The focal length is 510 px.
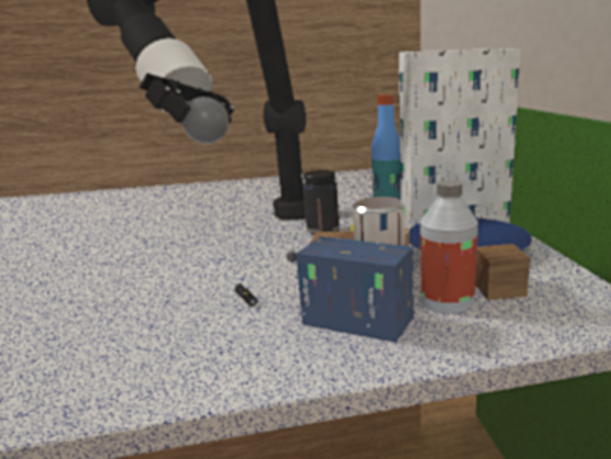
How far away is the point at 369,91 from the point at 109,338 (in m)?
0.986

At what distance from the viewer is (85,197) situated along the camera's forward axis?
1.317 m

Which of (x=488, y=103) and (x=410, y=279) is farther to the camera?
(x=488, y=103)

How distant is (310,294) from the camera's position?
0.585m

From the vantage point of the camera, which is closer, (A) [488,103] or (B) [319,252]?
(B) [319,252]

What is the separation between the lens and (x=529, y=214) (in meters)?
1.256

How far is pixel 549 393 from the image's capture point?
1234 millimetres

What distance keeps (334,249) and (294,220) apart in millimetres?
440

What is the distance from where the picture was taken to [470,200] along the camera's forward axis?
2.905 ft

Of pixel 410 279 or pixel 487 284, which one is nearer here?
pixel 410 279

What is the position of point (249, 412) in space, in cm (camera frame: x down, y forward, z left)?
(16.8, 46.9, 5.0)

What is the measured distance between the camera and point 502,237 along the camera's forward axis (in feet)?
2.654

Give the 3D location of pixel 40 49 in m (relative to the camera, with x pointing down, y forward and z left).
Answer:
(-0.415, 1.279, 0.604)

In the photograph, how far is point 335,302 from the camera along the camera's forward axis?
570 mm

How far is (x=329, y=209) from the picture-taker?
892mm

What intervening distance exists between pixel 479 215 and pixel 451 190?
0.363 metres

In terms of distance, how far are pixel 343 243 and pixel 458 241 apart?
0.440ft
